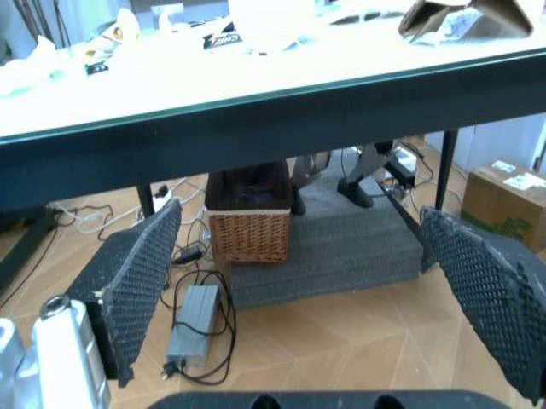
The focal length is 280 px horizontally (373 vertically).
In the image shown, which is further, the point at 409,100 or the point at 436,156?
the point at 436,156

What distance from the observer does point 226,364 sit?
93.7 centimetres

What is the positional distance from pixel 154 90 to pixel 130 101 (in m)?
0.025

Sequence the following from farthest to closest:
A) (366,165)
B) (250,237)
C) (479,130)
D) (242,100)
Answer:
(479,130)
(366,165)
(250,237)
(242,100)

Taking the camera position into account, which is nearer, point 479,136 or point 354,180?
point 354,180

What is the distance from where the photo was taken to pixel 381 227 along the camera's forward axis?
118.5 cm

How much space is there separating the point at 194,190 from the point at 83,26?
1461 millimetres

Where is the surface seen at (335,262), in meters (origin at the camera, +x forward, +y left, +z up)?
(1.069, -0.257, -0.171)

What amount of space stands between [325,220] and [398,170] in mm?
498

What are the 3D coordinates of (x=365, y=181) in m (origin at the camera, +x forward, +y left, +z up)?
(1.459, -0.509, 0.090)

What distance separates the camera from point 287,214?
1.010 metres

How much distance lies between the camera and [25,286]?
131.0cm

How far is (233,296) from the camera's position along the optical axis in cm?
106.1

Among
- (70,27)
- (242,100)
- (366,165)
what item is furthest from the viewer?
(70,27)

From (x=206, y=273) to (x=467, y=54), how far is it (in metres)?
1.175

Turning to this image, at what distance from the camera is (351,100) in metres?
0.202

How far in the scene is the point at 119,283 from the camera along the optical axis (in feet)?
0.245

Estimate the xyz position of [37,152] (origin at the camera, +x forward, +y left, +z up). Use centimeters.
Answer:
(19.0, 16.3, 2.6)

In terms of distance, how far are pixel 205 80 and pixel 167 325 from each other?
3.311 ft

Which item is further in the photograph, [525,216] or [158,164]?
[525,216]

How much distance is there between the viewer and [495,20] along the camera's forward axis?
0.244 m

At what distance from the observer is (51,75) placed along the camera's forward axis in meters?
0.324

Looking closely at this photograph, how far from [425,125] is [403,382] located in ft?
2.696
